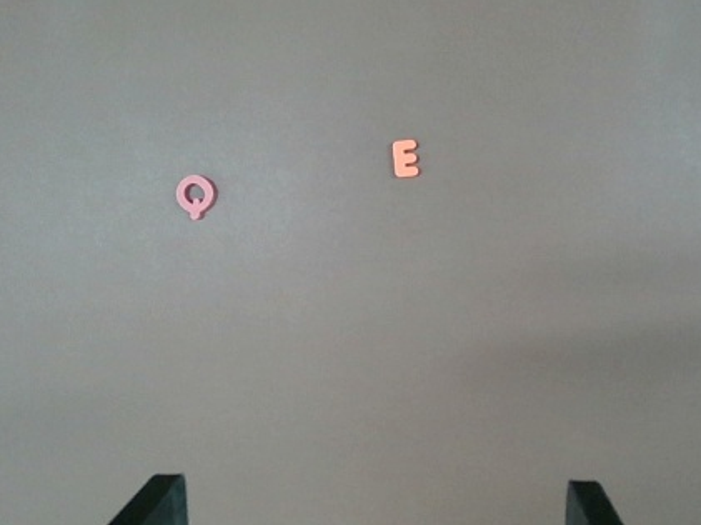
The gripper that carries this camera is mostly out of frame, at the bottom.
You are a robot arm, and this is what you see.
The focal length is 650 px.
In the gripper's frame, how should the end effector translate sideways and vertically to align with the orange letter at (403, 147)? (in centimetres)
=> In the end effector's frame, pointing the fingers straight at the orange letter at (403, 147) calls for a shift of 0.3 cm left and 13.2 cm up.
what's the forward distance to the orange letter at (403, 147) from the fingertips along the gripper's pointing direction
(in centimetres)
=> Measured along the approach axis, the fingertips are short of the orange letter at (403, 147) by 42.2 cm.
